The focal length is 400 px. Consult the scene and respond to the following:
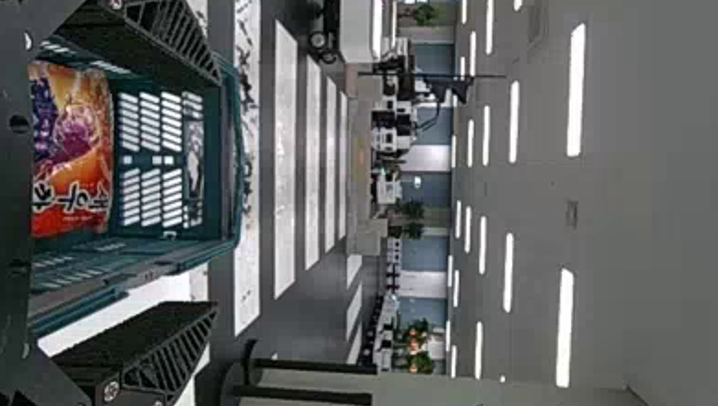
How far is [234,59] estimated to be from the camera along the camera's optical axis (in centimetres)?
241.7

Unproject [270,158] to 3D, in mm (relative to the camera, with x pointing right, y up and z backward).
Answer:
(-685, 344, -3108)

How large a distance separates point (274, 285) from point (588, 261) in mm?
2762

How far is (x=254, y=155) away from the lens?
2781 mm

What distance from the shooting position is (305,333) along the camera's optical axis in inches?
170.27

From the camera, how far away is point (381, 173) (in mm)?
9266

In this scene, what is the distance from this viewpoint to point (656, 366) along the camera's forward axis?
2537 mm

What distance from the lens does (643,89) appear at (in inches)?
107.57

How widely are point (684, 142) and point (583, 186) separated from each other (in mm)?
1395

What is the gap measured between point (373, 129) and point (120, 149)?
8849 mm

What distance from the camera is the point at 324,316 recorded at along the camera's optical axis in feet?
17.084

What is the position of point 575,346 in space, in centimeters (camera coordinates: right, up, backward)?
(205.8, -136.3, -375.3)

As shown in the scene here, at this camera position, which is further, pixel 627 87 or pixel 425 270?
pixel 425 270

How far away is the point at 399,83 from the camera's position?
31.562ft

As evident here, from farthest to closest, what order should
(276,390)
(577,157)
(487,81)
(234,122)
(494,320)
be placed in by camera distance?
(487,81) → (494,320) → (577,157) → (276,390) → (234,122)

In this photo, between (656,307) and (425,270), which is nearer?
(656,307)

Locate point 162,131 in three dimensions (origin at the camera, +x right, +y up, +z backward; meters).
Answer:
(-0.226, 0.083, -0.458)

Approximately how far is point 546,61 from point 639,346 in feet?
11.415

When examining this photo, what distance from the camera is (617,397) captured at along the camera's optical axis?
2727 mm

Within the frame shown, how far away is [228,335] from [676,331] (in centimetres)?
270.4

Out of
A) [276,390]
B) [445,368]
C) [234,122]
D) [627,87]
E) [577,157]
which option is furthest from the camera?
[445,368]

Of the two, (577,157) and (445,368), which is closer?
(577,157)

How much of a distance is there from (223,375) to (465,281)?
361.54 inches
